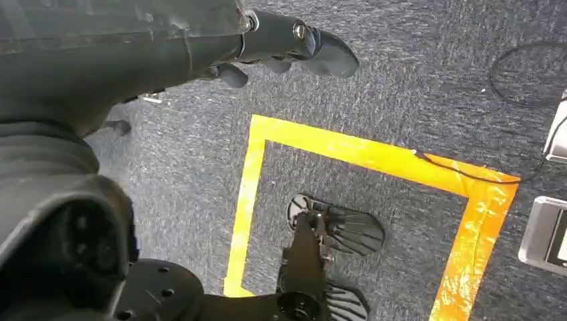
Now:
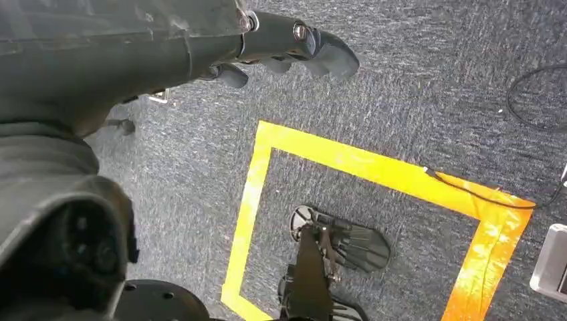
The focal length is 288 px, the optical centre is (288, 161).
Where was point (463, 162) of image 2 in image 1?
[450, 143]
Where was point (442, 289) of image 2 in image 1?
[436, 268]
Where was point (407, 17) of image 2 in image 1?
[390, 4]
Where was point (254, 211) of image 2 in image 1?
[251, 204]
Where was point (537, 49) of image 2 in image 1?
[516, 28]
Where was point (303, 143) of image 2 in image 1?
[296, 133]
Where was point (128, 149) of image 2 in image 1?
[125, 150]
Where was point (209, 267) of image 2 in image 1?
[211, 261]
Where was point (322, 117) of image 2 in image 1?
[313, 107]
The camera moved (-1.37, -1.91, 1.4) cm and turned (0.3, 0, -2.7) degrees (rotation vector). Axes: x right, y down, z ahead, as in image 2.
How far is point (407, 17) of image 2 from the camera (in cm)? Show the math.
In image 1: (390, 4)
Lens distortion: small
Without the rotation = (390, 4) rotated by (-0.3, 0, 2.7) degrees = (397, 11)
Disparity in x = 397 - 407 = -10 px
Pixels from centre = 397 - 288 = 109 px
Depth = (focal length * move right - pixels from centre * move ahead) / disparity = (288 * (-1.37) - 109 * 1.4) / (-10) = (-394.56 - 152.6) / (-10) = -547.16 / (-10) = 54.7 cm
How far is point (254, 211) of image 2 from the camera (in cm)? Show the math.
In image 1: (251, 204)
Lens distortion: small
Without the rotation = (251, 204) rotated by (-0.3, 0, 2.7) degrees = (249, 204)
Disparity in y = 204 - 211 = -7 px, too small to triangulate
Estimated depth ~ 78.0 cm
